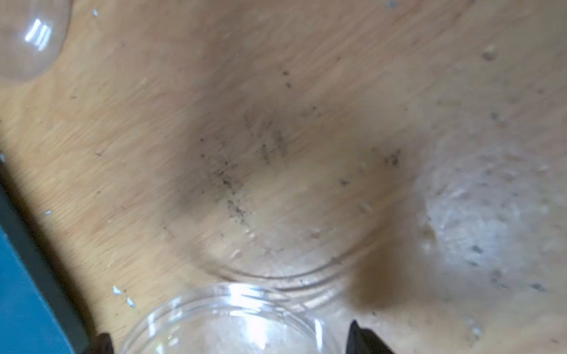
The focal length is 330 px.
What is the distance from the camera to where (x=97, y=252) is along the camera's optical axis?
4.89 inches

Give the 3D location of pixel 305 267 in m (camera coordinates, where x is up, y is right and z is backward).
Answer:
(-0.028, 0.006, -0.112)

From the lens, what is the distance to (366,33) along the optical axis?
90mm

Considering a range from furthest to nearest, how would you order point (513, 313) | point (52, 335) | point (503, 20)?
point (52, 335) > point (513, 313) > point (503, 20)

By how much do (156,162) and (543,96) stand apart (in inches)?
4.28

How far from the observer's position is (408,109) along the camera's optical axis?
0.309 ft

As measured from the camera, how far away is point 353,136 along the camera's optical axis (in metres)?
0.10

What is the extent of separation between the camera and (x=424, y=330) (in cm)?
11.2

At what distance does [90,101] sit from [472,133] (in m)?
0.12

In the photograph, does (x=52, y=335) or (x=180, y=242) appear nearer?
(x=180, y=242)

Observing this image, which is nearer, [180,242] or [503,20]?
[503,20]

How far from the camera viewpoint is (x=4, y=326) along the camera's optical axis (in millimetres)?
144

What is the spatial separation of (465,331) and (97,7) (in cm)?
14.9

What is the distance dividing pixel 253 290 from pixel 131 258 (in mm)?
50

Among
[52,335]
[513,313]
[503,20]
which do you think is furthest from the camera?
[52,335]

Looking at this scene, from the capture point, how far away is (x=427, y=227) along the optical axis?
103 mm

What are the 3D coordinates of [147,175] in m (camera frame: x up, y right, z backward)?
(0.001, -0.049, -0.111)

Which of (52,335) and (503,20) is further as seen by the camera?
(52,335)

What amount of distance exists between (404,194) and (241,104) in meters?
0.05

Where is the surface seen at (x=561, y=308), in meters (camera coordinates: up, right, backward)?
(-0.033, 0.074, -0.104)

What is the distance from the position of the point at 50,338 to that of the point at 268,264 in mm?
117

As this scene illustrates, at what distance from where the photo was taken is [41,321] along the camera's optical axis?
0.14 m

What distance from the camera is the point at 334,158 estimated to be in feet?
0.33
